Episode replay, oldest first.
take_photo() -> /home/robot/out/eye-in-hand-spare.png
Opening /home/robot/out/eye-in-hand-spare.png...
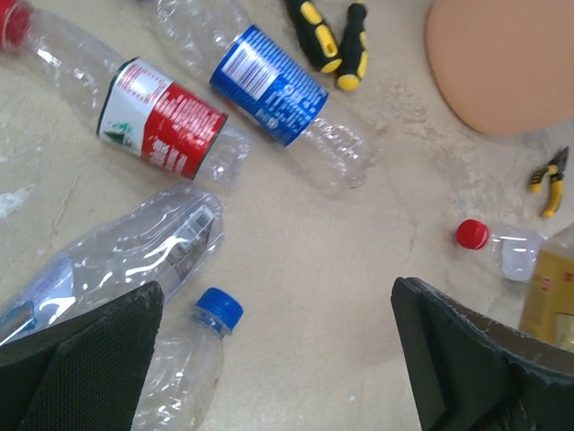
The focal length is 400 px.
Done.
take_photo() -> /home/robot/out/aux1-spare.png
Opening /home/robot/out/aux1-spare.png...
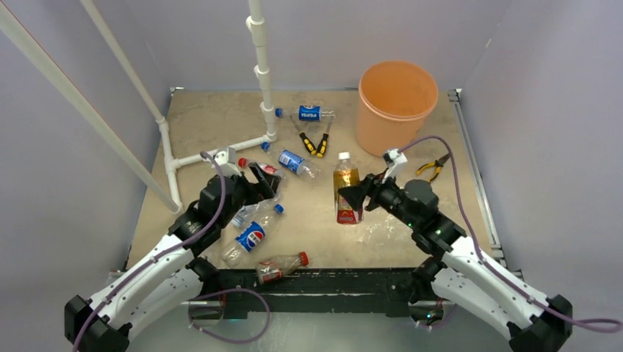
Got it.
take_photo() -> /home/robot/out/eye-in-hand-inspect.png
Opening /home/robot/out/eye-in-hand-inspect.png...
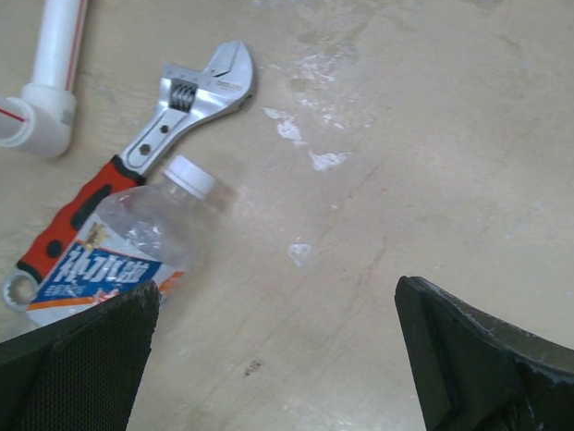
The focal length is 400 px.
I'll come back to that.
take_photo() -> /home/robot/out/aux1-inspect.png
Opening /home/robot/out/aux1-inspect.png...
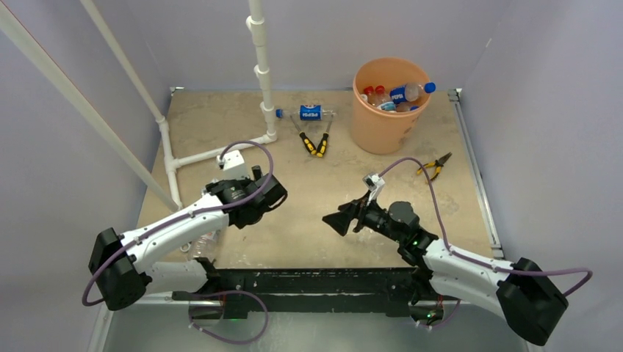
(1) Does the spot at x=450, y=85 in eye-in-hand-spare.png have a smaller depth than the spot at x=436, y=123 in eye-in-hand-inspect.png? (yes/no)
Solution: No.
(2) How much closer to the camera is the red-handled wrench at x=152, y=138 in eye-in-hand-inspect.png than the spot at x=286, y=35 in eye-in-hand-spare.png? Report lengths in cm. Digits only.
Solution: 7.4
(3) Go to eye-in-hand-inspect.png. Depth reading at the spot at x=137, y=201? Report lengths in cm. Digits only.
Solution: 24.9
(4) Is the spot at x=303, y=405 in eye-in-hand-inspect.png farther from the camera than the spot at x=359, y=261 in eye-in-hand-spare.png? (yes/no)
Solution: No.
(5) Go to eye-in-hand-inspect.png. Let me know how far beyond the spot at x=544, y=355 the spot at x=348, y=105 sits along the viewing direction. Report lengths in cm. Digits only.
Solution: 22.1
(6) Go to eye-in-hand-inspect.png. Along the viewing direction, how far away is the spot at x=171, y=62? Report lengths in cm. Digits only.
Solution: 31.2
